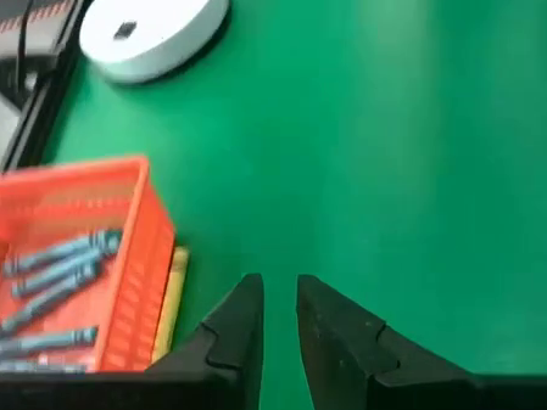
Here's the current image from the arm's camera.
How much do I need to move up or down, in my own frame, to center the gripper on the yellow crayon at (171, 298)? You need 52 millimeters down.
Does the TCP fall short of the yellow crayon at (171, 298) after 41 millimeters along its heading? yep
Sideways adjustment for the yellow crayon at (171, 298)? Probably 49 millimeters left.
